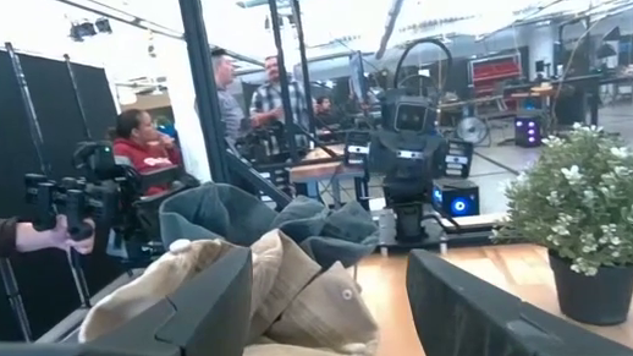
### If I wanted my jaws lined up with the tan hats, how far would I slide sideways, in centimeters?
left: 1.6

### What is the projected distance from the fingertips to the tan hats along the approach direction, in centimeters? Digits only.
18.8

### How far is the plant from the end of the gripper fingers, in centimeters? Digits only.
42.7

